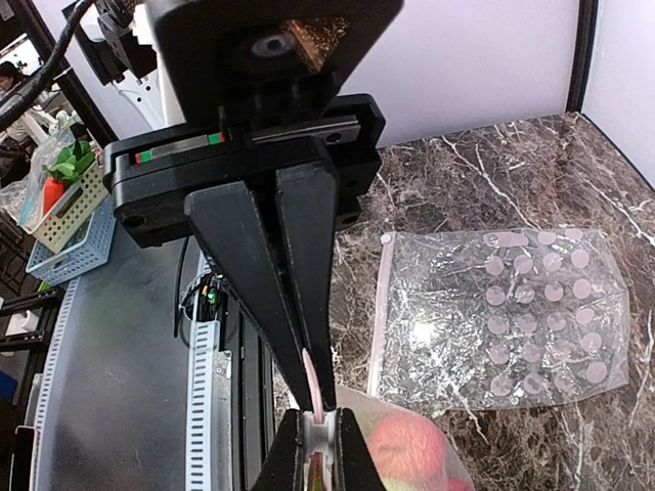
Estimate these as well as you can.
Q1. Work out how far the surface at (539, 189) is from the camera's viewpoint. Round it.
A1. Around 50 centimetres

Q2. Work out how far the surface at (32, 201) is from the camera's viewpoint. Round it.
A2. Around 55 centimetres

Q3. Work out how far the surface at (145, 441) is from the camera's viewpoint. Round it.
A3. Around 40 centimetres

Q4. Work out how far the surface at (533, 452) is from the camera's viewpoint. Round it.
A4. Around 29 centimetres

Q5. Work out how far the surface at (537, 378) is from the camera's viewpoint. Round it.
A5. Around 33 centimetres

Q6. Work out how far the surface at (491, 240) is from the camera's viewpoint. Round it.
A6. Around 44 centimetres

